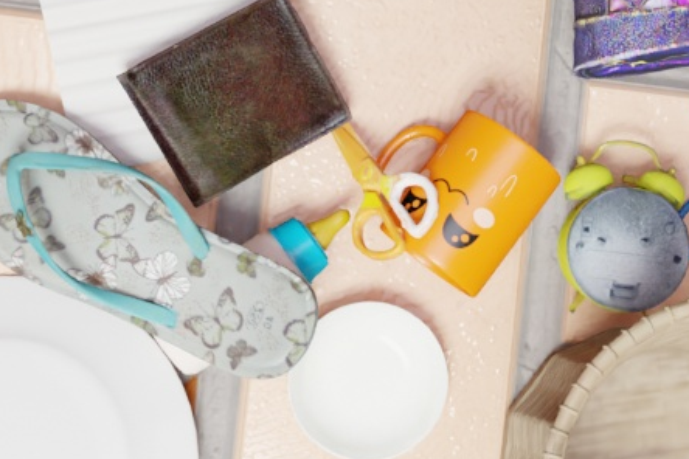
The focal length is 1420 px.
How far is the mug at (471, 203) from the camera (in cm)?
92.8
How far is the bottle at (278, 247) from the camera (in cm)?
91.3
